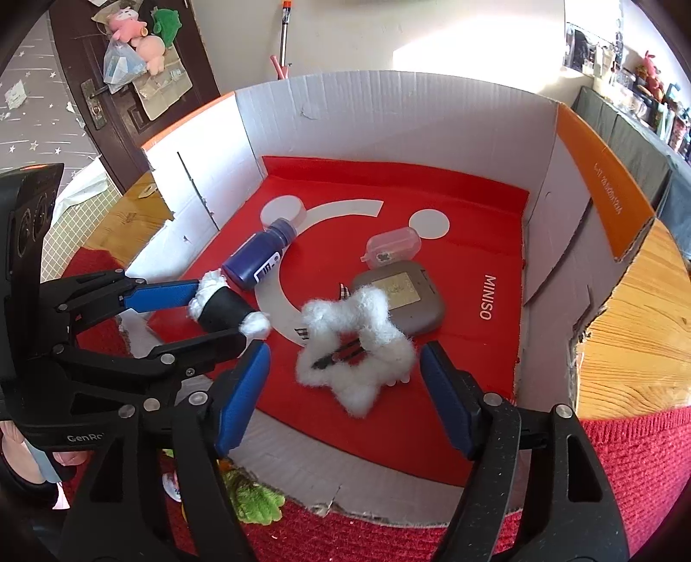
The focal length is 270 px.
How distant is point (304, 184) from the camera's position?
0.25 meters

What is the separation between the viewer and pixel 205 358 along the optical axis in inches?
4.44

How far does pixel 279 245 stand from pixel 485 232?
15.2 centimetres

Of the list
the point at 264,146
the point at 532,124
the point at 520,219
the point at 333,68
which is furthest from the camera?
the point at 333,68

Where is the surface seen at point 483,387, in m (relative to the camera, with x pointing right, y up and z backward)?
(0.073, -0.058, -0.116)

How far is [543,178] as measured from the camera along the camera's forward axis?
14.4 centimetres

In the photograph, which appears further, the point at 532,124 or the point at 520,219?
the point at 520,219

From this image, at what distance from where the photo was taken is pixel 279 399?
0.13 m

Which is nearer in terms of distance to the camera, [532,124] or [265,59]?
[532,124]

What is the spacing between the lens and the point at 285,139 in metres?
0.23

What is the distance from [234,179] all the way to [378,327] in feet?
0.68

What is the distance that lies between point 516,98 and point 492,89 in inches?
0.66

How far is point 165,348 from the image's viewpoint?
0.324ft

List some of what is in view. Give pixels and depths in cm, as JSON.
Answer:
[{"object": "fluffy star", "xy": [358, 346], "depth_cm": 13.1}]

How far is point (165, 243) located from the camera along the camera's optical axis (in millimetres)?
184

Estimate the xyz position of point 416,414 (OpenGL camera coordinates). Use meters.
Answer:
(0.036, -0.068, -0.115)

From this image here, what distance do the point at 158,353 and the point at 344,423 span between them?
3.73 inches

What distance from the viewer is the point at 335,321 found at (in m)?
0.13
